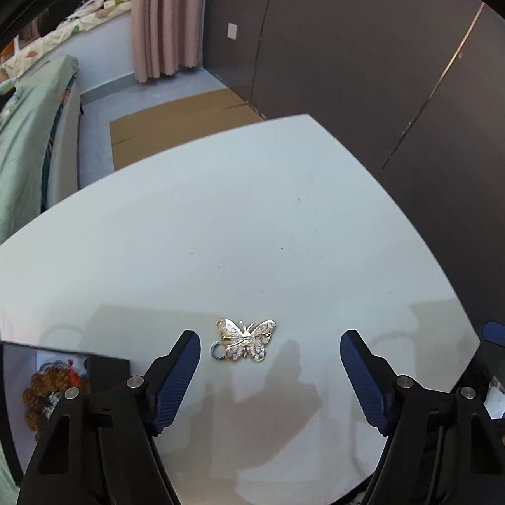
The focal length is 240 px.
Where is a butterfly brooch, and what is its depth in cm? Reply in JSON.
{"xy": [245, 340], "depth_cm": 16.1}
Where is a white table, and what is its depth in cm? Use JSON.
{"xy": [227, 232], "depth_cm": 19.2}
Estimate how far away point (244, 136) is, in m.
0.241
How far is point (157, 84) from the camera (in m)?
1.012
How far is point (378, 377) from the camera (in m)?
0.075
